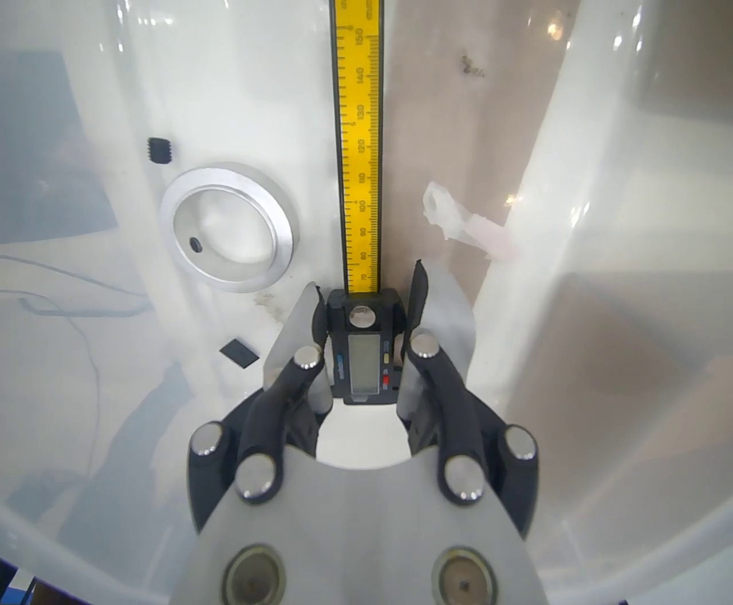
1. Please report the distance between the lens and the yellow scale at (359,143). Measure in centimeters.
8.4cm.
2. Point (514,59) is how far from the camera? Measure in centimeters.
7.9cm.
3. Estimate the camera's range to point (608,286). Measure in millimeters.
108mm.
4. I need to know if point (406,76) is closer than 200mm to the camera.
Yep.
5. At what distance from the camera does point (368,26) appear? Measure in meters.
0.070m.
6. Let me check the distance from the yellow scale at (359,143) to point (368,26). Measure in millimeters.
29mm.
